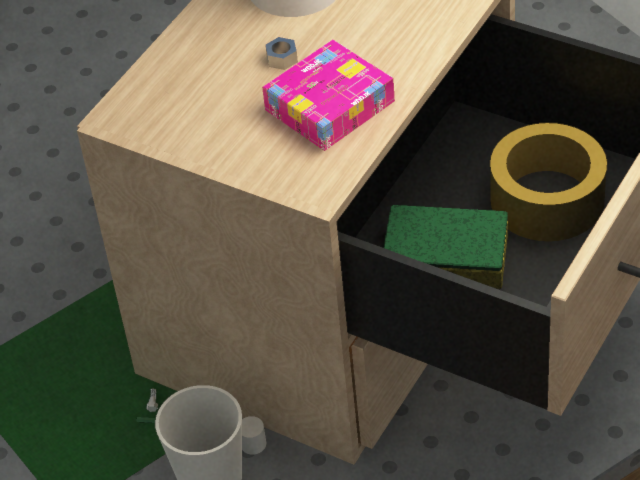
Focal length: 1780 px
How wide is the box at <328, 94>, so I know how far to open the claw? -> 0.1 m
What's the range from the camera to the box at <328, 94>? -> 1.5 m
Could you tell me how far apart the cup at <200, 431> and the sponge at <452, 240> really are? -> 0.3 m
